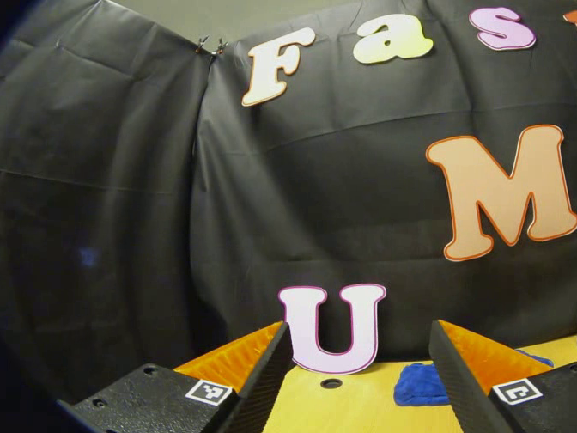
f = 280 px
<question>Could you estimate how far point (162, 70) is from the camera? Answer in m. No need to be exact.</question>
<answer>0.84 m from the camera.</answer>
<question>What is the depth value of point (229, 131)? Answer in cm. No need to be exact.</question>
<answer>Estimated at 85 cm.</answer>
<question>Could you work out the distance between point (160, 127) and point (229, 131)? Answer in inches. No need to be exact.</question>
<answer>Roughly 9 in in a straight line.</answer>
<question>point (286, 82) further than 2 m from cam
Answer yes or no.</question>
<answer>No</answer>
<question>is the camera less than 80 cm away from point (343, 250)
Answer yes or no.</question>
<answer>Yes</answer>
